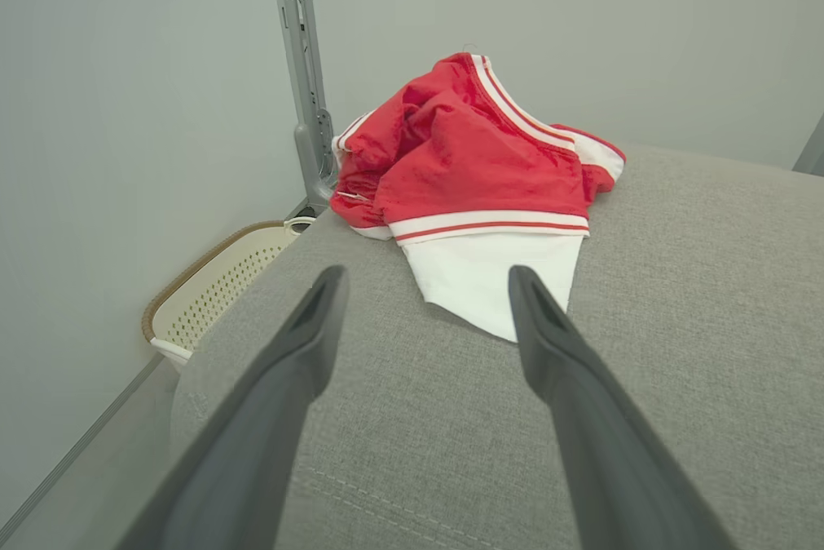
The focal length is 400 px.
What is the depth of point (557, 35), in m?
0.700
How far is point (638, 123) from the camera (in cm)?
73.6
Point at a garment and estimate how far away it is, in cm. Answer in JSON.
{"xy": [473, 162], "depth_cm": 30.5}
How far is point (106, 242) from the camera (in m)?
0.477
